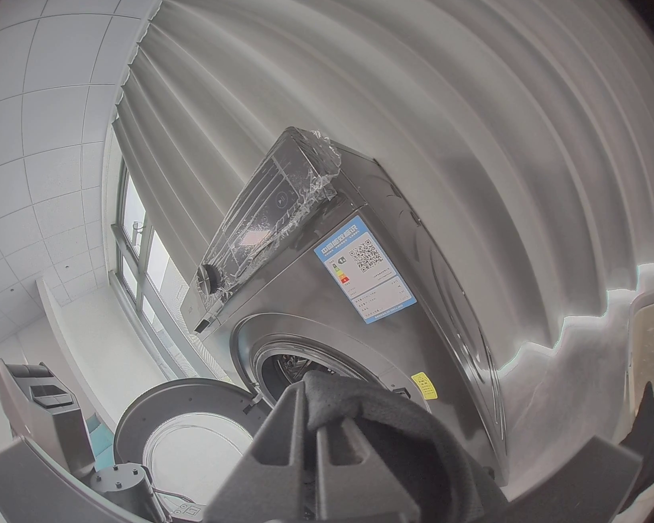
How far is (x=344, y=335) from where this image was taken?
10.53 inches

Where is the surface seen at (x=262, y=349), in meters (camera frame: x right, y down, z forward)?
(-0.127, 0.175, 0.376)

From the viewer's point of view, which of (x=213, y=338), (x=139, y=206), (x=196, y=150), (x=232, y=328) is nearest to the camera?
(x=232, y=328)

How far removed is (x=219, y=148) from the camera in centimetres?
76.0

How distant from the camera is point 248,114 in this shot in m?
0.665

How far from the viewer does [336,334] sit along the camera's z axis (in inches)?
10.76

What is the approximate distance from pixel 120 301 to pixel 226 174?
3.682 m

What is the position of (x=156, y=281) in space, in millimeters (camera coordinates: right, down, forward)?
(-2097, 216, 2046)

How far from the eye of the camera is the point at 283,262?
26.3 centimetres

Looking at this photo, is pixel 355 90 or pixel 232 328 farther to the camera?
pixel 355 90

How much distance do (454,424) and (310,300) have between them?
296 millimetres

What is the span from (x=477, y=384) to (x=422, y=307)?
17.3 centimetres

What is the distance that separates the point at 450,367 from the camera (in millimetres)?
212

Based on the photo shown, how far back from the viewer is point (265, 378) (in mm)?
439

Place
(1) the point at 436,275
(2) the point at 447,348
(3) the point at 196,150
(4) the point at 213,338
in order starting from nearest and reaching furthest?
1. (2) the point at 447,348
2. (1) the point at 436,275
3. (4) the point at 213,338
4. (3) the point at 196,150

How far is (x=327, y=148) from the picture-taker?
21.5 centimetres

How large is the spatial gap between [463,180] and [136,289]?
3.749m

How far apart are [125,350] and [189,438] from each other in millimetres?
3614

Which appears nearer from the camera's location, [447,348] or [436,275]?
[447,348]

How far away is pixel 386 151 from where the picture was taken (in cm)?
53.6

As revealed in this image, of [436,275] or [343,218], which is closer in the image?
[343,218]

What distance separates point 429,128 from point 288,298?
1.872 ft

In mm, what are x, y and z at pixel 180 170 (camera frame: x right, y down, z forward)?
(-752, -490, 882)
